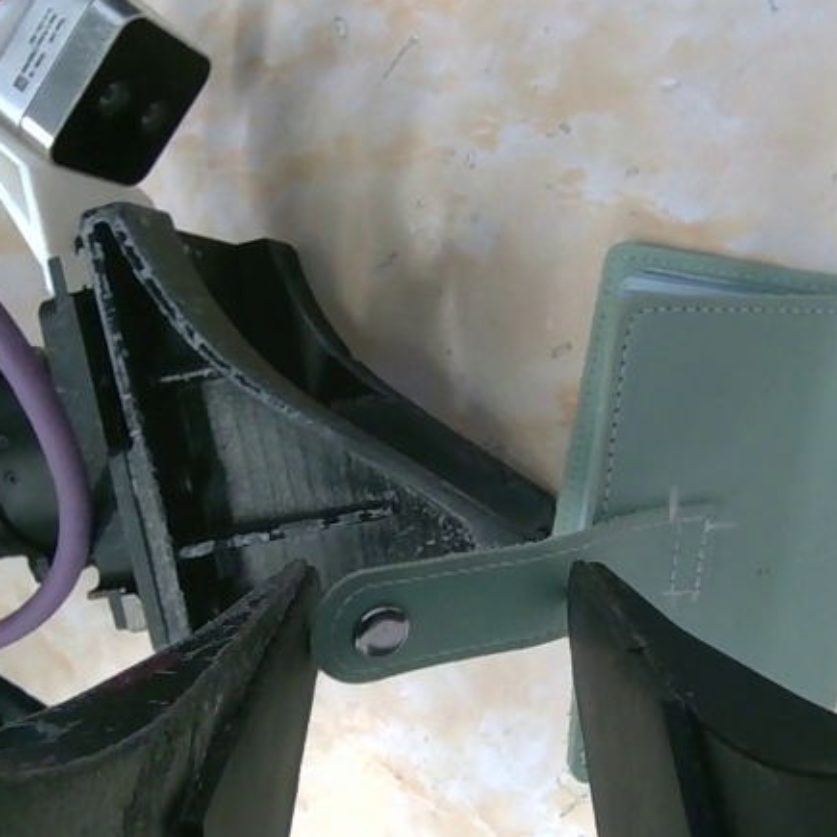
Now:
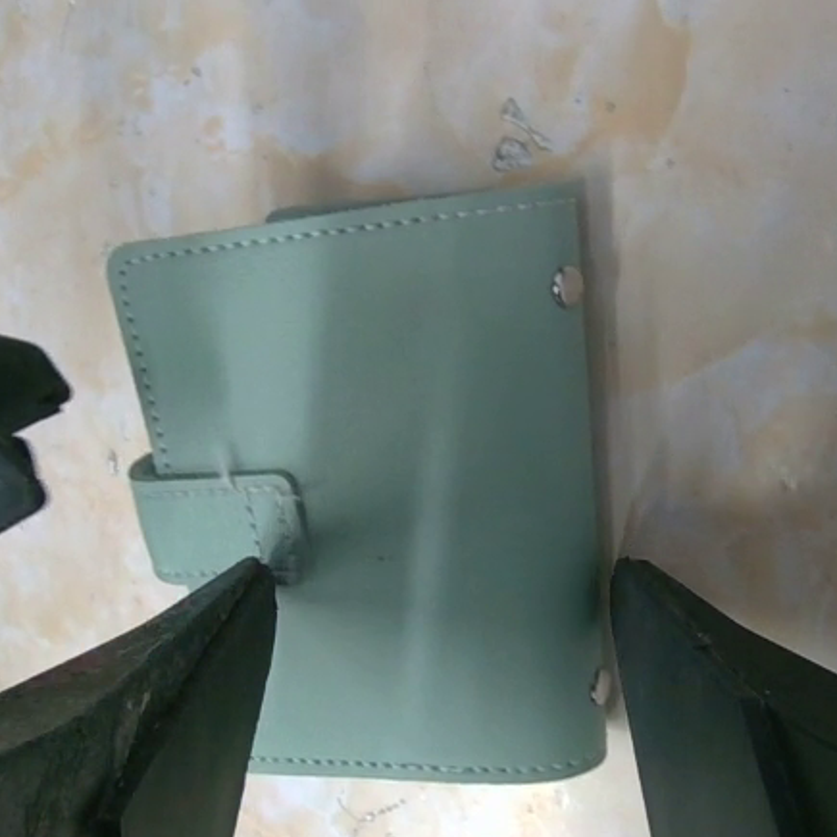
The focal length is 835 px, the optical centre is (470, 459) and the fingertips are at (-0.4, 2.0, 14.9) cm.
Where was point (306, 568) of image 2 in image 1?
[707, 584]
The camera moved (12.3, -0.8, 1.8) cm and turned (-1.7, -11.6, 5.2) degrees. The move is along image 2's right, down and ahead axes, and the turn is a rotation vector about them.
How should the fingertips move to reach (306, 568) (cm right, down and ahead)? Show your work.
Match in image 1: (707, 584)
Lens distortion: small
Without the rotation = (707, 584) rotated by (1.7, 11.6, -5.2) degrees = (913, 536)
Parallax in x = 913 - 306 = 607 px
Pixels from centre = 913 - 470 = 443 px
Depth = (focal length * move right - pixels from centre * move ahead) / parallax = (835 * 12.3 - 443 * 1.8) / 607 = (10270.5 - 797.4) / 607 = 9473.1 / 607 = 15.6 cm
Right of the camera = (x - centre x) * depth / focal length = (306 - 470) * 15.6 / 835 = -3.1 cm
Down from the camera = (y - centre y) * depth / focal length = (568 - 459) * 15.6 / 835 = 2.0 cm
From the fingertips = (right, down, depth) - fingertips = (-3.1, 2.0, 15.6) - (-0.4, 2.0, 14.9) = (-2.7, 0.0, 0.7) cm
Between the fingers? maybe
